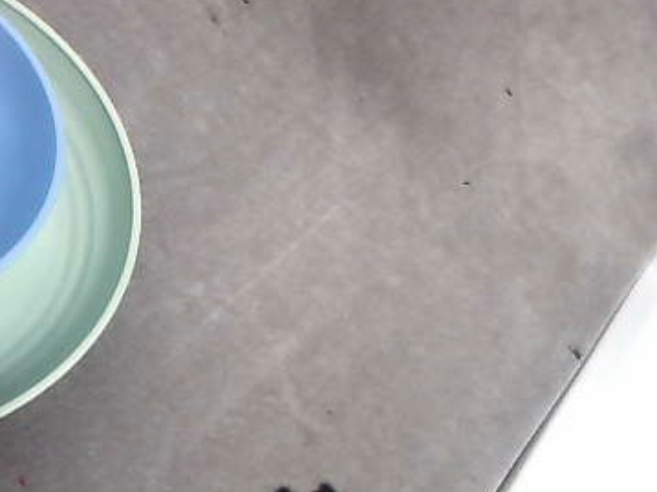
Q1. hey which is further back, the surface at column 39, row 333 or the surface at column 165, row 42
A1. The surface at column 165, row 42.

Q2. Compared to the surface at column 355, row 397, how much farther from the lens is the surface at column 619, row 315? Report lengths in millimetres.
A2. 101 mm.

Q3. What's the distance from my viewpoint to the surface at column 348, row 123? Report lengths in millimetres.
A3. 432 mm.

Q4. How distant is the surface at column 165, row 42 from the surface at column 348, row 123? Report lengths in millimetres.
A4. 99 mm.

Q5. How far is the surface at column 39, row 8 from me, looking through this camera? Report lengths in millimetres.
A5. 374 mm.

